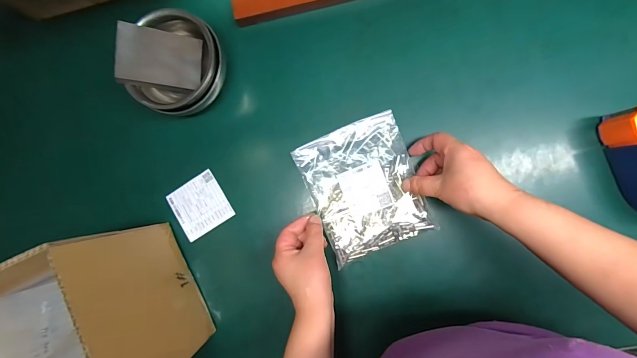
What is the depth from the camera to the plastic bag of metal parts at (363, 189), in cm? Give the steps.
Edge pixels: (339, 128), (388, 246)
Real span across the line of sight ≈ 17.2 cm
Apparent span = sqrt((388 - 339)^2 + (246 - 128)^2) = 128 px
Focal length ≈ 320 px
Distance from the camera = focal length * real span / apparent span = 320 * 17.2 / 128 = 43.0 cm
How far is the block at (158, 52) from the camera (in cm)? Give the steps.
Edge pixels: (115, 50), (201, 65)
Real span across the line of sight ≈ 10.9 cm
Apparent span = sqrt((201 - 115)^2 + (65 - 50)^2) = 87 px
Distance from the camera = focal length * real span / apparent span = 320 * 10.9 / 87 = 40.1 cm
